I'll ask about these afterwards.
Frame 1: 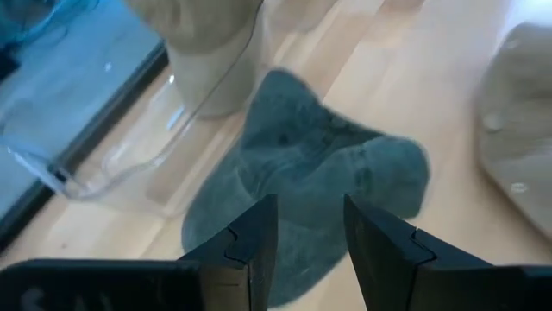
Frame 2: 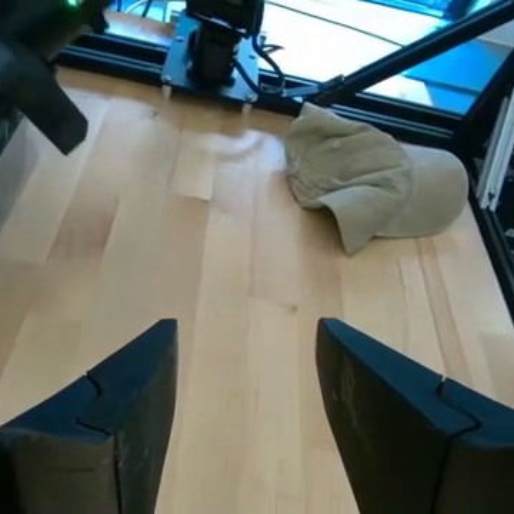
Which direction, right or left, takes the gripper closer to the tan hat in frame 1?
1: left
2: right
2
